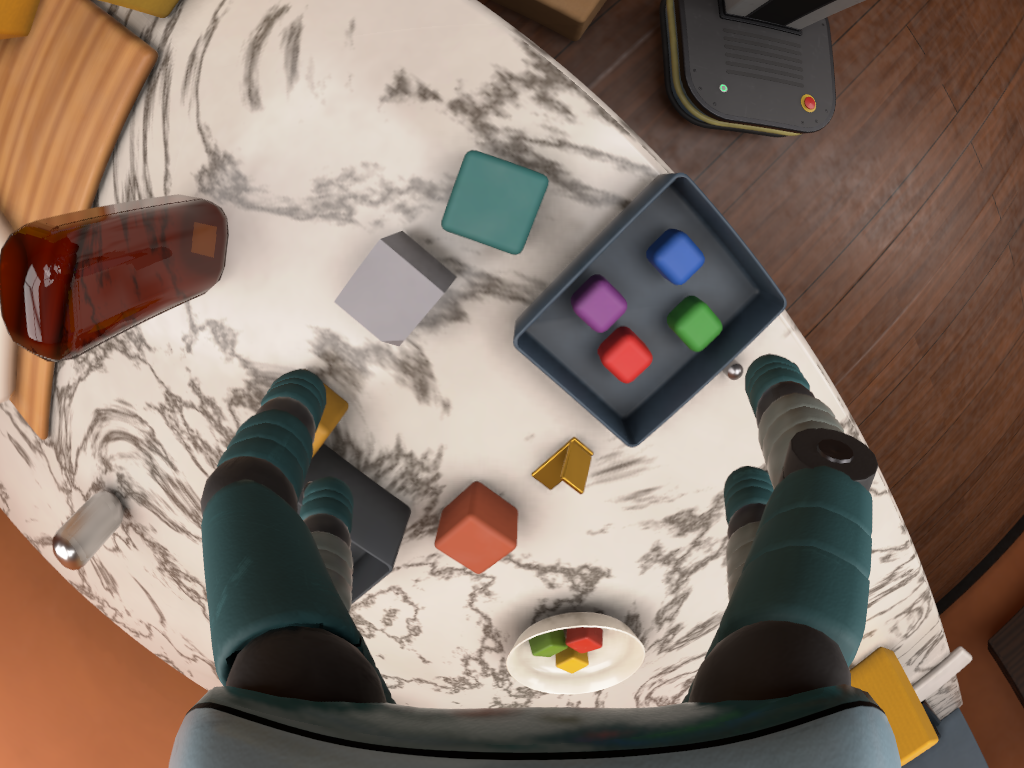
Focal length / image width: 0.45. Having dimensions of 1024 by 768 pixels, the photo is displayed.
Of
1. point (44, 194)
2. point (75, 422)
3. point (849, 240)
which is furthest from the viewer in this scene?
point (849, 240)

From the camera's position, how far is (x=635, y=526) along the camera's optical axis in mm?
473

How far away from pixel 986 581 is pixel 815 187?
3.228m

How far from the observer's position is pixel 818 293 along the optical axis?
49.47 inches

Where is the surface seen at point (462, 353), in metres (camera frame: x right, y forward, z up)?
(-0.043, 0.398, 0.027)

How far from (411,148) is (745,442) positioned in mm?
415

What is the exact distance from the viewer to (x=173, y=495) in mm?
493

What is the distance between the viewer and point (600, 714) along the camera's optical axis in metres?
0.034

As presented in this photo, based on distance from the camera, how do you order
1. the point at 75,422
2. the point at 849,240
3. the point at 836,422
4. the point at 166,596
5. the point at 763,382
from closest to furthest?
the point at 836,422 → the point at 763,382 → the point at 75,422 → the point at 166,596 → the point at 849,240

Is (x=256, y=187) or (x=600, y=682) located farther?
(x=600, y=682)

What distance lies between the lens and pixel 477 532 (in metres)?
0.404

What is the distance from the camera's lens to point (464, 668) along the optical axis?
0.606 metres

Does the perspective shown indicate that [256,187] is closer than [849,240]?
Yes

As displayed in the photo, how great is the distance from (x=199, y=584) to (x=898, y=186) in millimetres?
2143

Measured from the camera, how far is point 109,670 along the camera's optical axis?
73.1 cm

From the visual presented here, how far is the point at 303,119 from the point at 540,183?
0.217 metres

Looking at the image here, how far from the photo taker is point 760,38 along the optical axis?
76.4 centimetres

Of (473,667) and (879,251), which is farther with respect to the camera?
(879,251)

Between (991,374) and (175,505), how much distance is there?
2.868m

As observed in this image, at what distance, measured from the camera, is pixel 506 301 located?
14.85 inches

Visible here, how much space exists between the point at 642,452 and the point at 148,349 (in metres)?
0.550

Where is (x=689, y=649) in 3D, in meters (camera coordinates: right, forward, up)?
(0.268, 0.578, -0.401)

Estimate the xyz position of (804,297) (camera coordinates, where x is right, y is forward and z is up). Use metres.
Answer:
(0.950, 1.266, 0.281)
